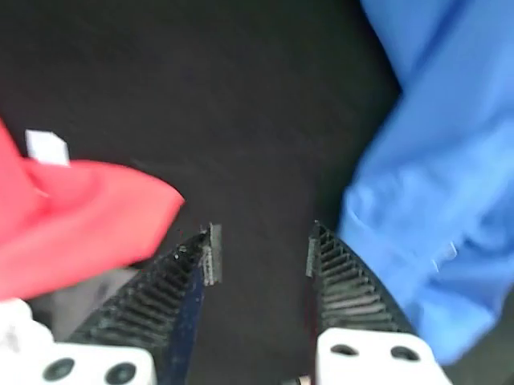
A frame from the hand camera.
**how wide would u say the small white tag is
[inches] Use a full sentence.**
The small white tag has a width of 0.8 inches.

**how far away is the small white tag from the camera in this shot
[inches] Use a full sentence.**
The z-distance from the camera to the small white tag is 7.9 inches.

